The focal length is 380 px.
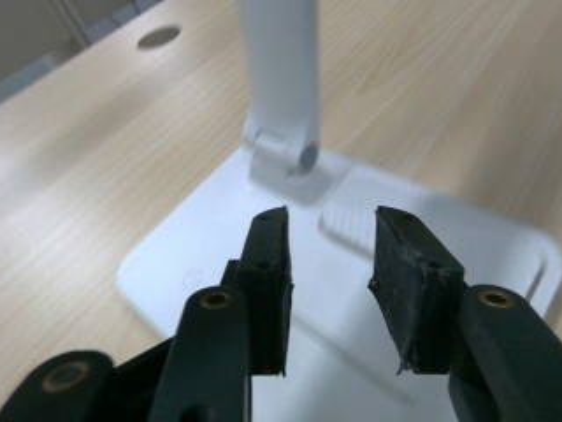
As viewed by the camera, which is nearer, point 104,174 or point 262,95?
point 262,95

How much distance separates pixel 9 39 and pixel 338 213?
161.6 centimetres

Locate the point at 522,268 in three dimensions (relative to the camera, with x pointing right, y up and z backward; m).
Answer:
(0.088, -0.021, -0.133)

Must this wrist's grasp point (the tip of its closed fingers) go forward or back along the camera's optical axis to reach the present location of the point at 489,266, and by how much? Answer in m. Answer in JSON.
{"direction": "forward", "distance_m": 0.024}

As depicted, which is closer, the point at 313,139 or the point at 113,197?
the point at 313,139

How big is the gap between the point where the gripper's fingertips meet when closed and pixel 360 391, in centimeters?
5.8

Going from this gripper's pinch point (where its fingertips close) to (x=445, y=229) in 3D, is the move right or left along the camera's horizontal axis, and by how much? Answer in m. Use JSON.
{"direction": "right", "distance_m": 0.051}

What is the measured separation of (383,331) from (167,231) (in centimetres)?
12.0

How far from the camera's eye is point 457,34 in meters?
0.280

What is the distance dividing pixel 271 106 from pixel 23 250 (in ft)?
0.611

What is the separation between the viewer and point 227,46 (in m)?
0.360

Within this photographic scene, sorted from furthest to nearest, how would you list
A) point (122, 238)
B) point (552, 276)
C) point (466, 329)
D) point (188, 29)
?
point (188, 29)
point (122, 238)
point (552, 276)
point (466, 329)

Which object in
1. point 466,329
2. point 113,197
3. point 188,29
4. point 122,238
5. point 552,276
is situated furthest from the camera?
point 188,29

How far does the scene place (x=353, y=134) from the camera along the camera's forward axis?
23.6 cm

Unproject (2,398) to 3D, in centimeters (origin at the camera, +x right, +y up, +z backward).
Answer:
(-12.8, -8.6, -18.1)

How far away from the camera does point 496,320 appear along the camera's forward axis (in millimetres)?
59

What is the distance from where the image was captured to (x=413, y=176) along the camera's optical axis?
0.666 feet

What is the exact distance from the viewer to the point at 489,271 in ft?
0.445

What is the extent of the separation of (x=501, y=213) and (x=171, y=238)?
0.163 meters

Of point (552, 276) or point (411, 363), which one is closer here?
point (411, 363)

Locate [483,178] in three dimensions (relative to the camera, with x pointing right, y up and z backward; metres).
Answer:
(0.104, 0.017, -0.190)

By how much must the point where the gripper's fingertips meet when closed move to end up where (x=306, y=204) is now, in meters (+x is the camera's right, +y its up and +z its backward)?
(-0.003, 0.011, -0.073)

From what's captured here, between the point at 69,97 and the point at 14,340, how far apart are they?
25.4cm

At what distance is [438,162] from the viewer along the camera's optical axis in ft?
0.671

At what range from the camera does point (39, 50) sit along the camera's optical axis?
1424mm

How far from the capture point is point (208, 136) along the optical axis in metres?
0.274

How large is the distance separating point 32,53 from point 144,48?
131.3 cm
